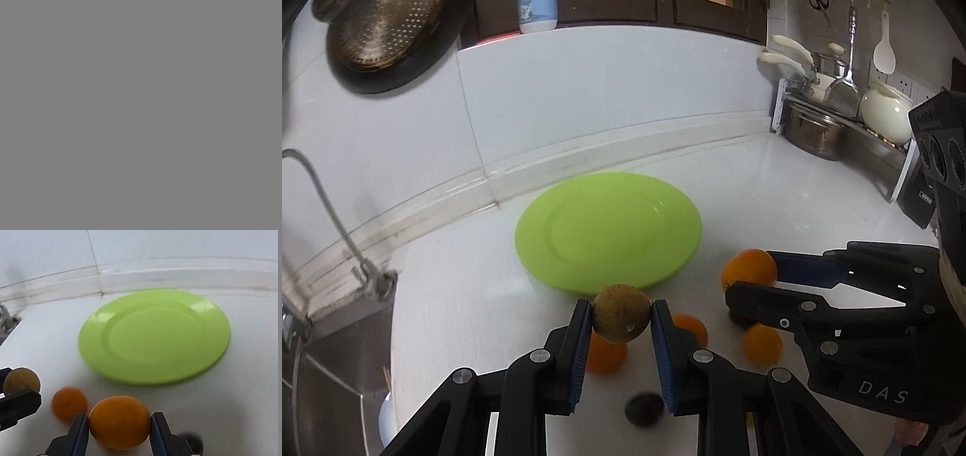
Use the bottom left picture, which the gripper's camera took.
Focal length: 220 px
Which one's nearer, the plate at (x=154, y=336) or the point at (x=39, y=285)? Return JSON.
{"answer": "plate at (x=154, y=336)"}
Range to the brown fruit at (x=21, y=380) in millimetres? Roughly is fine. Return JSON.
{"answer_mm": 134}
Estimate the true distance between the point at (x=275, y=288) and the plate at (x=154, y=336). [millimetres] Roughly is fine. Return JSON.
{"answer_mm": 296}
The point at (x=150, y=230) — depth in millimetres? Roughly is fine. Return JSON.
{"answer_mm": 373}
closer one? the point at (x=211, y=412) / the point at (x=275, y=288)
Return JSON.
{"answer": "point at (x=211, y=412)"}
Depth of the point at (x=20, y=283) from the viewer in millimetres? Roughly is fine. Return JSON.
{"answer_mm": 468}
